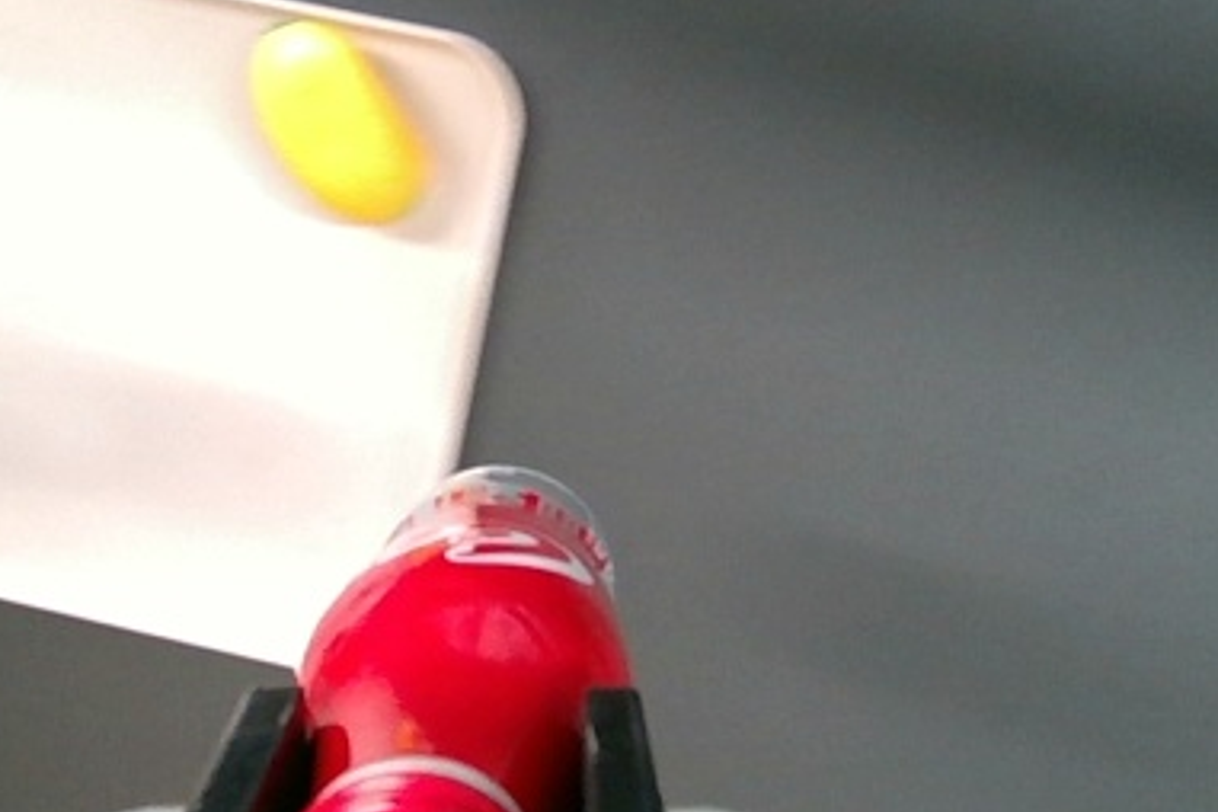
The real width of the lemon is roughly 4.8cm.
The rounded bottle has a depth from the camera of 11.7cm.
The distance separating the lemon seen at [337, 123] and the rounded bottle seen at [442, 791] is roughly 35.5cm.
